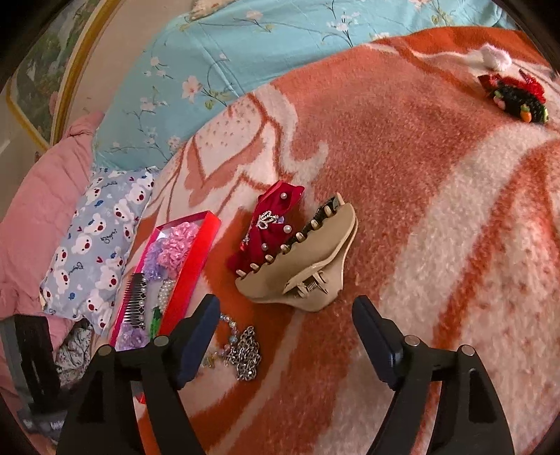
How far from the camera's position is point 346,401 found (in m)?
0.091

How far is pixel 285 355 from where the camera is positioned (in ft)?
0.481

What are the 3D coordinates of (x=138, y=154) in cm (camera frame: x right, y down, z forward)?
(-47.6, -27.9, 54.7)

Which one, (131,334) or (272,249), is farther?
(131,334)

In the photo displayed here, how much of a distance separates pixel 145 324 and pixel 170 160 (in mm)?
461

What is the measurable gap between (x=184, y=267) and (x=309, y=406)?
8.34 inches

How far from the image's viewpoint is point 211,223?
28.8 centimetres

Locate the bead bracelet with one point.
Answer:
(228, 333)

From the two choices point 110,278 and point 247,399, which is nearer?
point 247,399

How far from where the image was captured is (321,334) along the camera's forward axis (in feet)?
0.442

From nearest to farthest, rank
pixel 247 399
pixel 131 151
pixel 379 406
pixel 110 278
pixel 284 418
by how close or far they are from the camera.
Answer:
pixel 379 406, pixel 284 418, pixel 247 399, pixel 110 278, pixel 131 151

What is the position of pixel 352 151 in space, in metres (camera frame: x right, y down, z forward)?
(0.078, -0.101, 0.221)

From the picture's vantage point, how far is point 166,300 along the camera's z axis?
10.67 inches

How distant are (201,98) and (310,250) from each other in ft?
1.579

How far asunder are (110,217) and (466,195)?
72.9 cm

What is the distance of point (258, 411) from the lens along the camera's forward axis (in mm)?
128

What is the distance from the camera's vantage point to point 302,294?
14.5cm

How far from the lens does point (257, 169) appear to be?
33.1 cm
